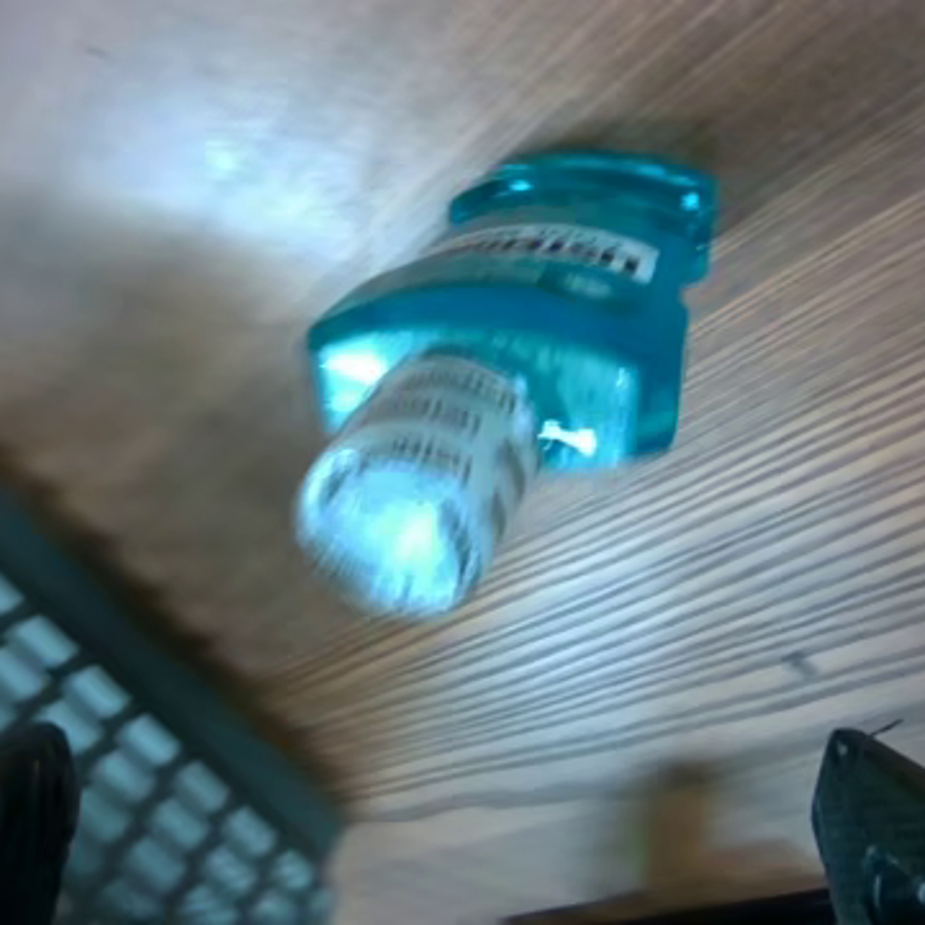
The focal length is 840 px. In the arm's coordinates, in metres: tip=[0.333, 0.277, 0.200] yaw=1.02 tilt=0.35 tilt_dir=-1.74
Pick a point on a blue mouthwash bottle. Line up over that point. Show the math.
Blue mouthwash bottle: pixel (499, 355)
Where the gripper would land: (572, 456)
Error right in the picture ≈ -0.015 m
Error up in the picture ≈ 0.018 m
Picture right, in the arm's axes = (cos(yaw), sin(yaw)) = (cos(1.02), sin(1.02)) = (0.523, 0.852)
Picture up, in the arm's axes = (-sin(yaw), cos(yaw)) = (-0.852, 0.523)
Move = error right · picture right + error up · picture up = -0.015 · (0.523, 0.852) + 0.018 · (-0.852, 0.523) = (-0.023, -0.003) m
Goal = tip + move = (0.333, 0.277) + (-0.023, -0.003) = (0.310, 0.274) m
Distance to move = √((-0.023)² + (-0.003)²) = 0.023 m
Lined up to begin with (within 0.02 m)? 0.023 ≥ 0.02, so no
